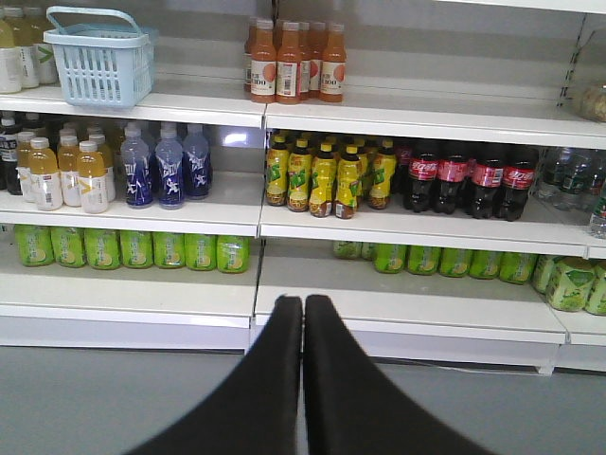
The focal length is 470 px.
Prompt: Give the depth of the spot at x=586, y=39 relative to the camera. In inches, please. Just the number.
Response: 53

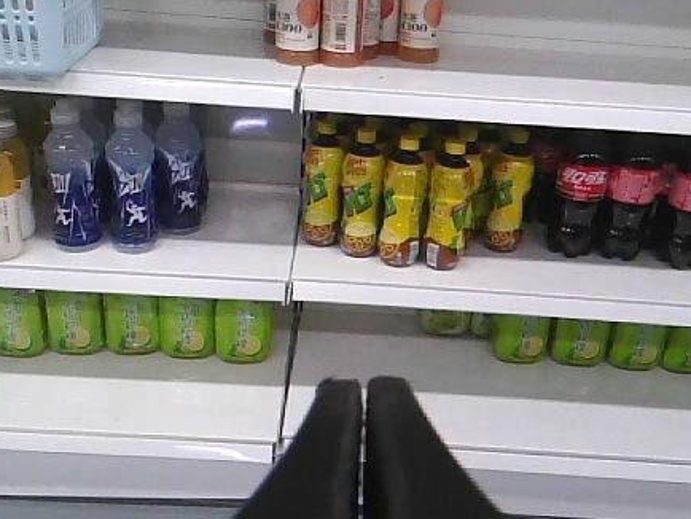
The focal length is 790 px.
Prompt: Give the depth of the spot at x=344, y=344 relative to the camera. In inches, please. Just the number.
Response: 52

